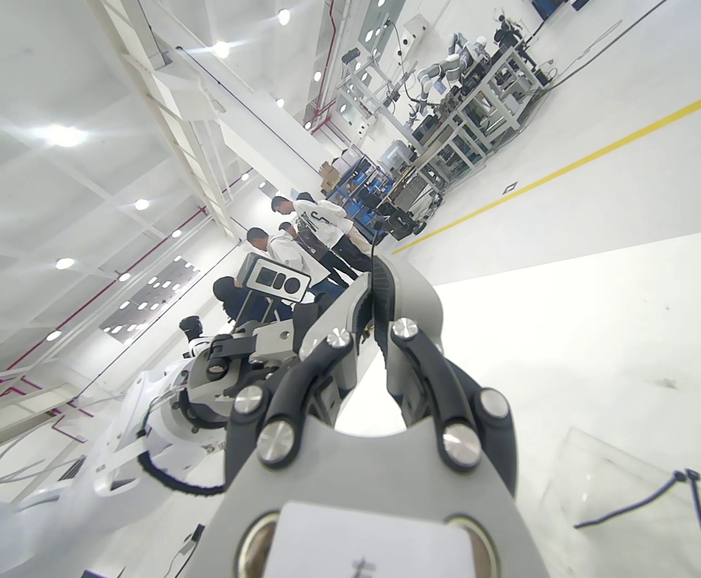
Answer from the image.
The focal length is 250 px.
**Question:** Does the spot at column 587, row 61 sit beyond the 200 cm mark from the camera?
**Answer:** Yep.

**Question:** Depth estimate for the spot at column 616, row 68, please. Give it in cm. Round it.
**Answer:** 226 cm.

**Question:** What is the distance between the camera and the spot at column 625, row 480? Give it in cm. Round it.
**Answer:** 19 cm.

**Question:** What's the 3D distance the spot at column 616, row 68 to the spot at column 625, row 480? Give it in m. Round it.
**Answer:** 3.58 m.

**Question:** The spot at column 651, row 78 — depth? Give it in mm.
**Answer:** 1740 mm.

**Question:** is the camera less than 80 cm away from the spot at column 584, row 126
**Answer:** Nope.

